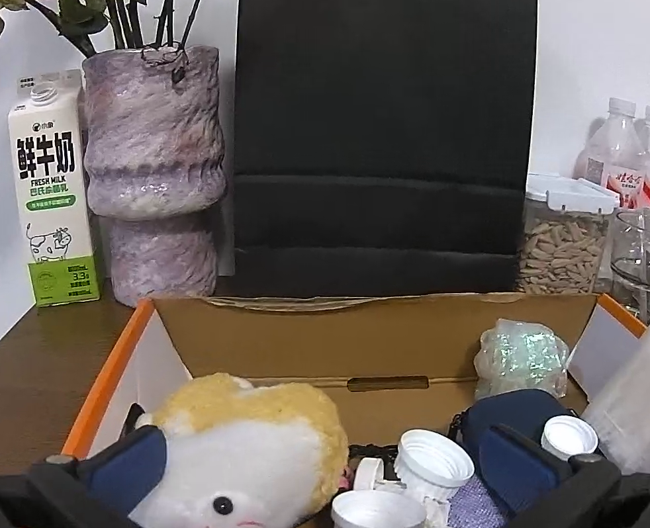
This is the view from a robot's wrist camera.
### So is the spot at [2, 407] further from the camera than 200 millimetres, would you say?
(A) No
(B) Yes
B

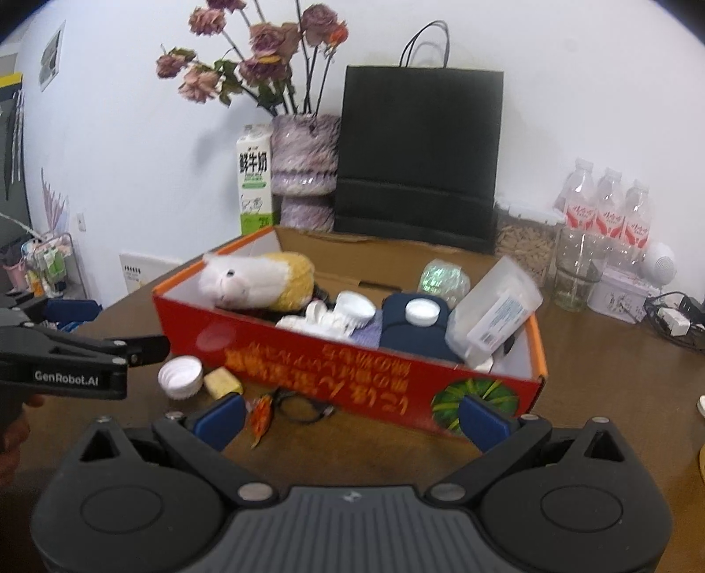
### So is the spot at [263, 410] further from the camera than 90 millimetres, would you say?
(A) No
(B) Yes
B

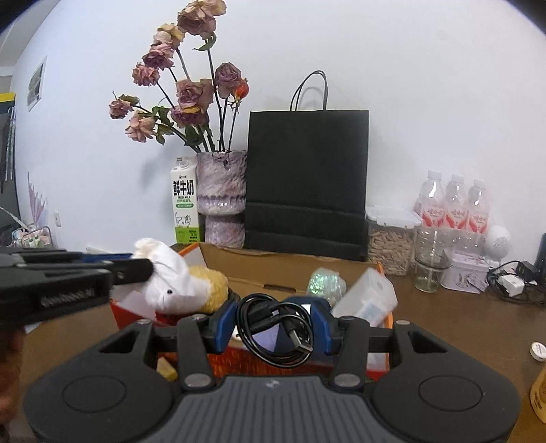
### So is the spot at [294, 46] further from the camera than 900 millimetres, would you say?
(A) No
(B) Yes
A

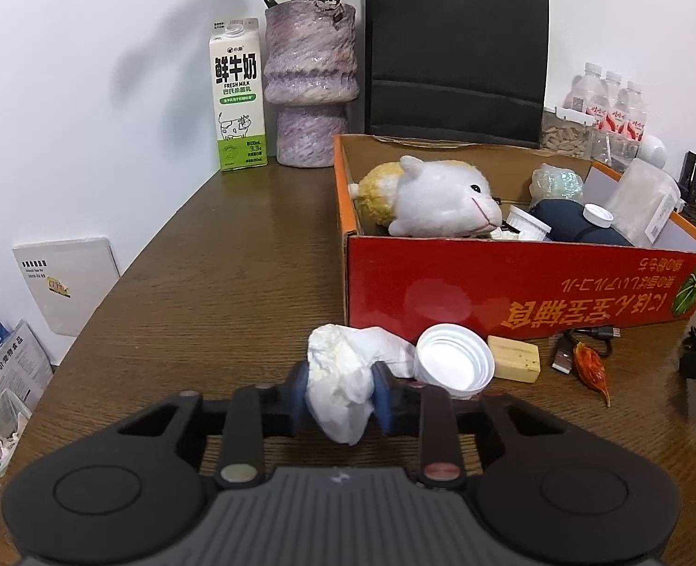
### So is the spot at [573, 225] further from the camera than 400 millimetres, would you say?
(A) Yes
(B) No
B

